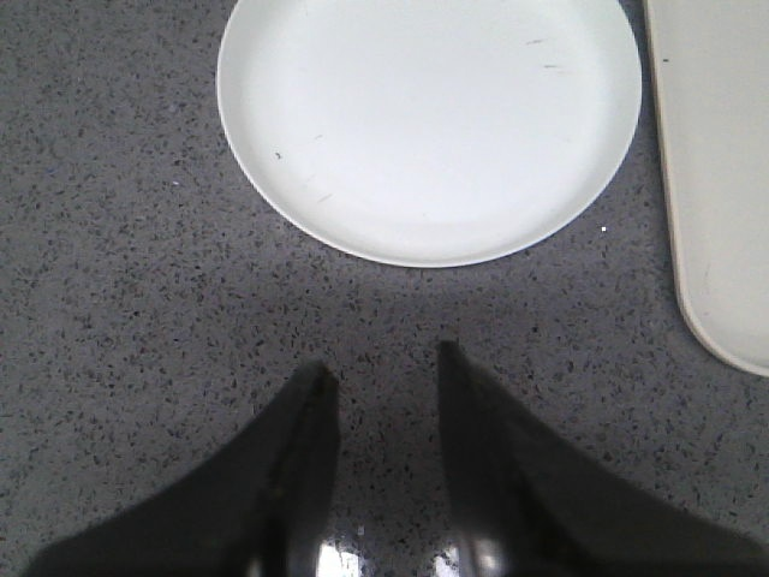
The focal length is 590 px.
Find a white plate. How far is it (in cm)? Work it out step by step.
Location: (423, 132)
Edges: (226, 133), (632, 133)
Size in pixels = 632 - 226 = 406 px
True size: about 17.2 cm
Distance = focal length * true size / size in pixels = 590 * 17.2 / 406 = 25.0 cm
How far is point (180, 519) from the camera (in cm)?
6.7
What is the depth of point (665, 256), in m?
0.249
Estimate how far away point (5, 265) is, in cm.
25.7
